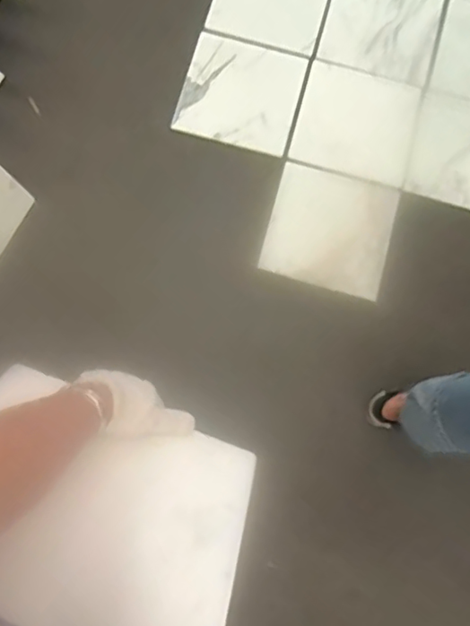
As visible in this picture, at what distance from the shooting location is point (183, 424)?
61.7cm

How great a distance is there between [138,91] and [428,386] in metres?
1.019

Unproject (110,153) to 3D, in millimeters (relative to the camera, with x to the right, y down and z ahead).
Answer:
(-327, -415, 1471)

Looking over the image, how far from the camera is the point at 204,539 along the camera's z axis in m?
0.515

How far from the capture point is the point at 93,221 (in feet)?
4.824

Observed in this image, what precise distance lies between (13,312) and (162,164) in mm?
546

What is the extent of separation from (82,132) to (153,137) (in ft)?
0.638

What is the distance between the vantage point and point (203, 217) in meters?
1.545

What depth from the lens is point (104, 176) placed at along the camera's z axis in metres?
1.471

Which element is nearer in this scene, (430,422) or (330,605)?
(430,422)

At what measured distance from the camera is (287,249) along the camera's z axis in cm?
137.5

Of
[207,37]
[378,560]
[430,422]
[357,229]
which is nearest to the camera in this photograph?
[430,422]

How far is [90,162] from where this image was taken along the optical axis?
1471mm

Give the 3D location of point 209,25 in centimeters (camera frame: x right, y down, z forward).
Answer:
(-6.9, -73.3, 147.8)

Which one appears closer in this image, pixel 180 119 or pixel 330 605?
pixel 180 119

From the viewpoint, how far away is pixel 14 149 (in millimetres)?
1449

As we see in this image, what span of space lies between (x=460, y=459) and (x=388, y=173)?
84.9 cm

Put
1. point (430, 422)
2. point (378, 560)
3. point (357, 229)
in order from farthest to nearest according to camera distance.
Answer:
point (378, 560) → point (357, 229) → point (430, 422)

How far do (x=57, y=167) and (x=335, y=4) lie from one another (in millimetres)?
839

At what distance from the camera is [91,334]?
1.568m

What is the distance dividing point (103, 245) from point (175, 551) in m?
1.095

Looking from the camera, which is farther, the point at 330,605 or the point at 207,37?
the point at 330,605

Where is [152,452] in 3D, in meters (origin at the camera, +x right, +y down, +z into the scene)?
(-0.087, 0.147, 0.575)
